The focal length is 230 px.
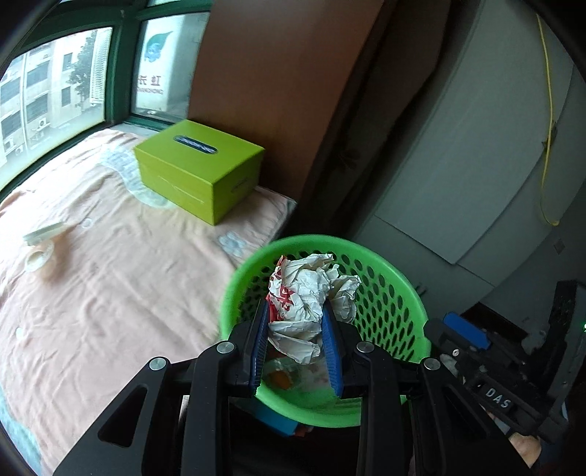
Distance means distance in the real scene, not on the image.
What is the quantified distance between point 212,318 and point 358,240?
59.7 centimetres

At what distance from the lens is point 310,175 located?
0.411 metres

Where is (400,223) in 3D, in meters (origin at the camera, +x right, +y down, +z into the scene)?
(0.337, -0.079, 0.644)

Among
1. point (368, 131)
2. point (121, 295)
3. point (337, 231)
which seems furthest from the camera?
point (337, 231)

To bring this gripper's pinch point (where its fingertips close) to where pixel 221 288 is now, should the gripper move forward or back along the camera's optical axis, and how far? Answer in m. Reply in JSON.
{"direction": "forward", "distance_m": 0.148}

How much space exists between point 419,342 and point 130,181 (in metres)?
0.580

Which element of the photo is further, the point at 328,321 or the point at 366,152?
the point at 366,152

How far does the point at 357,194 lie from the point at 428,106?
15.86 inches

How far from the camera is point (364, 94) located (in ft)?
1.679

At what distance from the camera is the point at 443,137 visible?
0.432 m

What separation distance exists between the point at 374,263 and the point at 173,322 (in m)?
0.297

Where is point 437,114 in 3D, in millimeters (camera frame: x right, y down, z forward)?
(366, -337, 402)

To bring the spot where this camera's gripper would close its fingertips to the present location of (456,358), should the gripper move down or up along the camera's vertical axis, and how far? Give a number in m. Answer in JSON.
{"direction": "down", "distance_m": 0.046}

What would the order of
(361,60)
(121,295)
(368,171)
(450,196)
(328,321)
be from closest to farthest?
(328,321) → (121,295) → (361,60) → (450,196) → (368,171)

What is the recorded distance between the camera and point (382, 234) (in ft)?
2.276

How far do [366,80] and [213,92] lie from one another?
42.8 cm

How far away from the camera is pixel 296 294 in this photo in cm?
11.6

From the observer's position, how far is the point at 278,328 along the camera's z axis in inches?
4.29

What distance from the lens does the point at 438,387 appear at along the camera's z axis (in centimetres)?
5.0

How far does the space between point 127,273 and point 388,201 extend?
652 mm

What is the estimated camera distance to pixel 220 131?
371 mm

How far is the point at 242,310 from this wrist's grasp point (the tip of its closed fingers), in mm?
168

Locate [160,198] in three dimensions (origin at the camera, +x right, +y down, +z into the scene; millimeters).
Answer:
(-241, -93, 356)

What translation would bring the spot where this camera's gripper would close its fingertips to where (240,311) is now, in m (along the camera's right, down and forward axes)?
(-0.064, 0.043, 0.139)

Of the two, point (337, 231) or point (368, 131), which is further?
point (337, 231)

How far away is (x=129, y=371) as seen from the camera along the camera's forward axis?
6.79 inches
